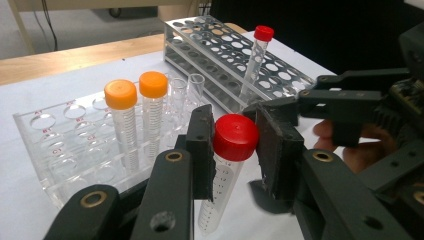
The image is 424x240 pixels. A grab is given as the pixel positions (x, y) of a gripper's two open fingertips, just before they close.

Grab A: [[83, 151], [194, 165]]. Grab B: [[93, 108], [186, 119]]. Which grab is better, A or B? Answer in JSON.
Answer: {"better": "B", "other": "misses"}

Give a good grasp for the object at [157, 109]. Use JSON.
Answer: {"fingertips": [[103, 133], [168, 96]]}

